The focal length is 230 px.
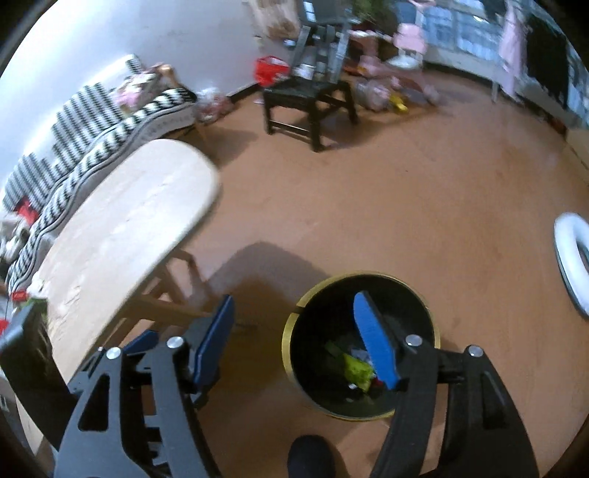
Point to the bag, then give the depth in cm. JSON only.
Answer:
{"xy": [355, 368], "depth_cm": 43.4}

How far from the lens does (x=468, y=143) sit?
88.9 cm

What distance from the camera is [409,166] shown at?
0.855 meters

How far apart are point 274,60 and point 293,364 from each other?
238.4 centimetres

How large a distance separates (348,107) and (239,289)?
1.026 meters

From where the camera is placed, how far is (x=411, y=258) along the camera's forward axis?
0.629m

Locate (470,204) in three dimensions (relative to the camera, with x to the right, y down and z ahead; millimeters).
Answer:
(688, -143, 683)

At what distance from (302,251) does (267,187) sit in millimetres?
367

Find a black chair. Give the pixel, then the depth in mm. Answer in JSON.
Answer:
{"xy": [309, 96], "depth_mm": 846}

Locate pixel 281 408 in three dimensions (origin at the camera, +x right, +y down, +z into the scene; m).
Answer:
(-0.037, 0.439, 0.469)

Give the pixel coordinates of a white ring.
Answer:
(574, 257)

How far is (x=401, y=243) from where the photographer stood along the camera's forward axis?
665 mm

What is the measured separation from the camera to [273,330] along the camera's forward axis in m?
0.601

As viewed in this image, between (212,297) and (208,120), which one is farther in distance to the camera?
(208,120)

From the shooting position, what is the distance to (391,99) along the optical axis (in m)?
1.151

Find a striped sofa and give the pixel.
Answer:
(92,147)

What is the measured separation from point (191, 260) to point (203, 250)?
0.064m

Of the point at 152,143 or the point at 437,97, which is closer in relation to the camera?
the point at 152,143

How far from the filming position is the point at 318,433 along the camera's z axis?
0.411 metres

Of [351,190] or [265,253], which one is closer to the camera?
[265,253]

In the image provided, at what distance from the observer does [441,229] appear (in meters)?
0.657
